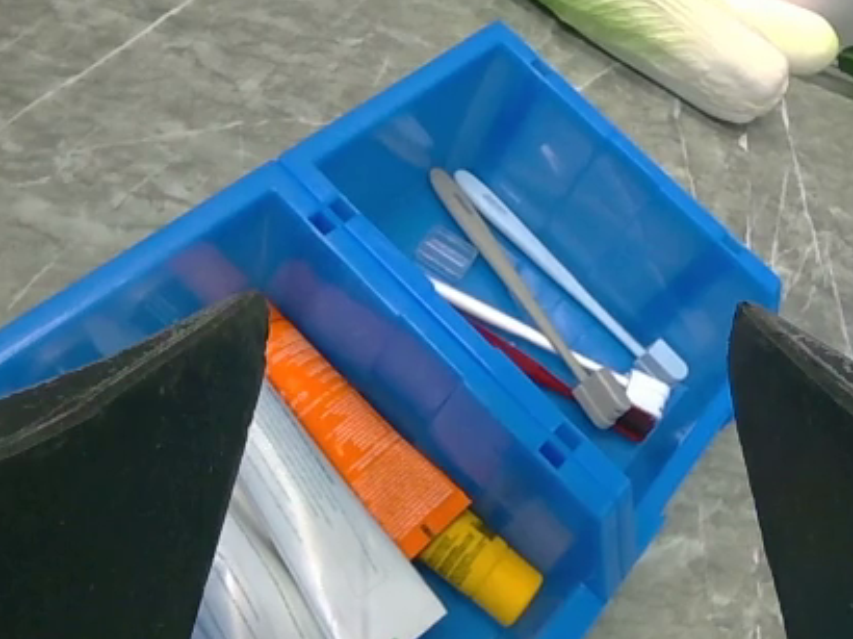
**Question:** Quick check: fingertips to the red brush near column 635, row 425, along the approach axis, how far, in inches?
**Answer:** 4.8 inches.

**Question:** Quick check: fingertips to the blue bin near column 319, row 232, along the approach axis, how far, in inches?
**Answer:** 5.2 inches.

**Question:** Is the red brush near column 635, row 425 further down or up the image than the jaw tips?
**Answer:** Down.

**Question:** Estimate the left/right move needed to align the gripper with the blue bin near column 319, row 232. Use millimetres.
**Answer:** 84 millimetres left.

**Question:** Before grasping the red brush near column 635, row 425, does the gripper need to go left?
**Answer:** No.

